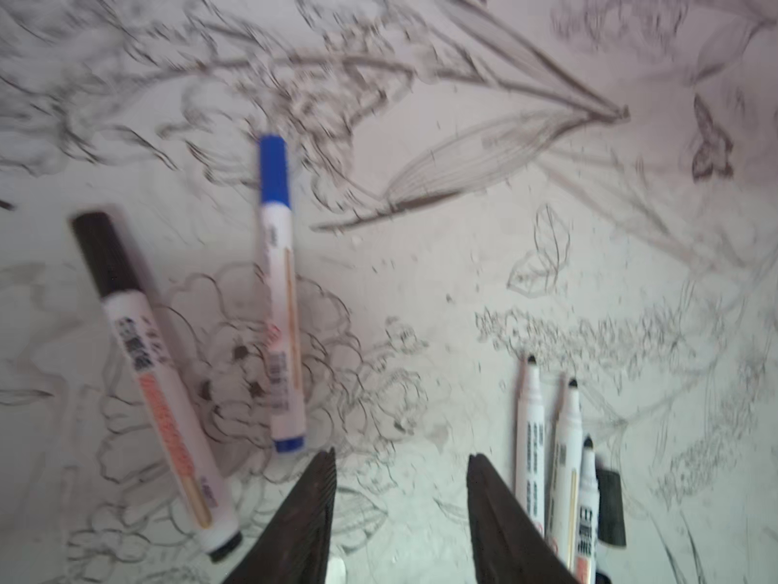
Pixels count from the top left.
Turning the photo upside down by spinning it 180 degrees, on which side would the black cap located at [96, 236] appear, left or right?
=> right
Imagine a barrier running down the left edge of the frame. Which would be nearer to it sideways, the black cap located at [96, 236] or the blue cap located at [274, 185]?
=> the black cap
